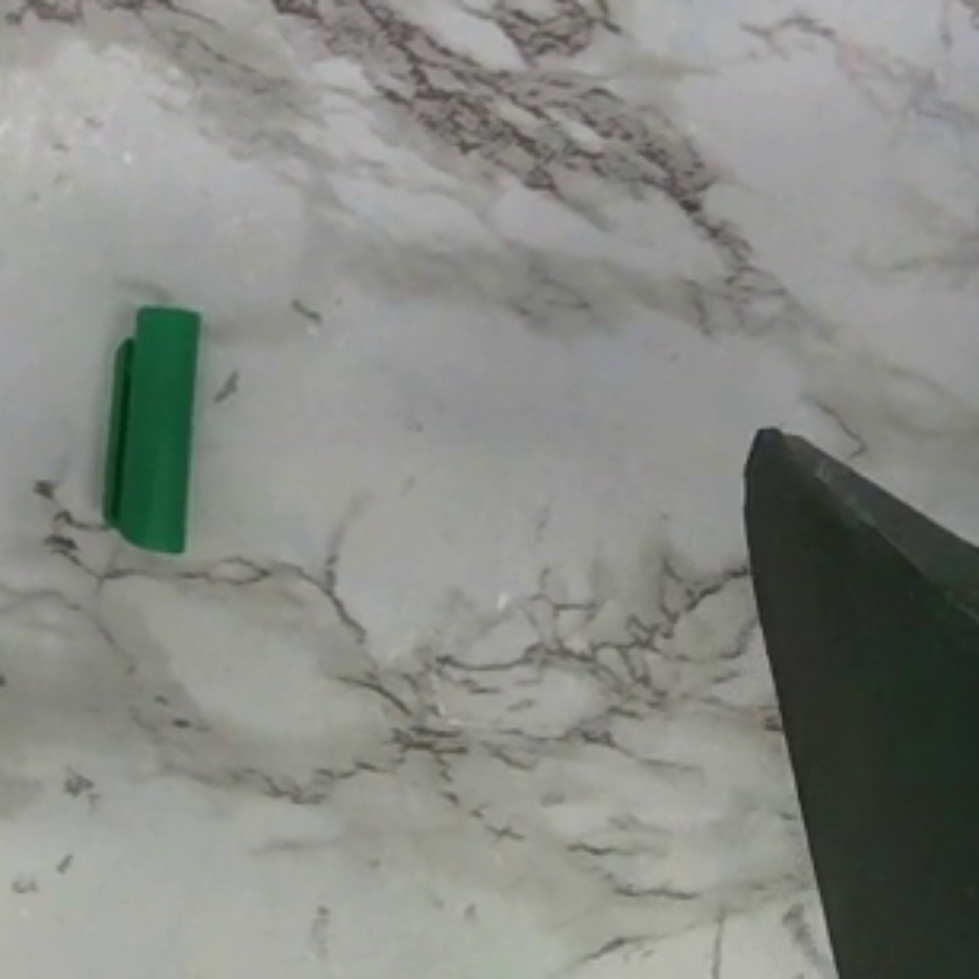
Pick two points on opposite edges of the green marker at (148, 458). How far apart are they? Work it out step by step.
Actual span ≈ 4.1 cm
Edge pixels: (142, 547), (159, 309)
Span in pixels = sqrt((159 - 142)^2 + (547 - 309)^2) = 239 px
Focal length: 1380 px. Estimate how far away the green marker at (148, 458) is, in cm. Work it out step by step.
Distance = focal length * actual span / span in pixels = 1380 * 4.1 / 239 = 23.7 cm
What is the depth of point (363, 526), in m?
0.253
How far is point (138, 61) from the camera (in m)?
0.239
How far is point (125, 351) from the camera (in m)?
0.236
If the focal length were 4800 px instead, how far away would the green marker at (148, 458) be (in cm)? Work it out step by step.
Distance = focal length * actual span / span in pixels = 4800 * 4.1 / 239 = 82.3 cm
